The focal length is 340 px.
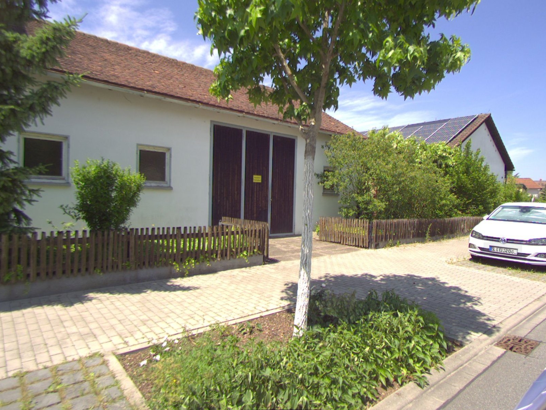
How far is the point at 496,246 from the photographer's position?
756 cm

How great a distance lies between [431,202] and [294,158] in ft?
16.9

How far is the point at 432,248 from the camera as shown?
9.63m

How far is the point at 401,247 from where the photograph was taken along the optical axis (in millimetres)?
9836

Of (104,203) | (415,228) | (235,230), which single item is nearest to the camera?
(104,203)

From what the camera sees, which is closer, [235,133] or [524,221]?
[524,221]

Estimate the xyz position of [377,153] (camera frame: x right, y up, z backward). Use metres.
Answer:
(3.70, 1.76, -11.81)

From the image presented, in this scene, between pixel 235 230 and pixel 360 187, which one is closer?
pixel 235 230

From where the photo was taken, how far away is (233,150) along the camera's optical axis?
31.8ft

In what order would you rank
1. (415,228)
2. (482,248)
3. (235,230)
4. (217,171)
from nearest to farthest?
(235,230), (482,248), (217,171), (415,228)

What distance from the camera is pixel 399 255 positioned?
8.40m

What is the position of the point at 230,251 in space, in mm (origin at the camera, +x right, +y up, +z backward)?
(-784, -842, -6369)

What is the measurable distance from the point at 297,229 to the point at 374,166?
323cm

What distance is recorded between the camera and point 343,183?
1272 centimetres

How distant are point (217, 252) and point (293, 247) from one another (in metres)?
3.39

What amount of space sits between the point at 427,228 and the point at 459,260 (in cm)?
335

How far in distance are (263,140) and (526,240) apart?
712 centimetres

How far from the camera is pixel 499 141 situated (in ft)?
75.7

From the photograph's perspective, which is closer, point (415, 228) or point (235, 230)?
point (235, 230)

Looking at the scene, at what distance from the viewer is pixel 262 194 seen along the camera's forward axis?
10.4m

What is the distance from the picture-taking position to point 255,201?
1024 cm

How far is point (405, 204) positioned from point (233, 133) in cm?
606

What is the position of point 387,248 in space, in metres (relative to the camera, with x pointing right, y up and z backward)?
(3.28, -1.19, -9.60)
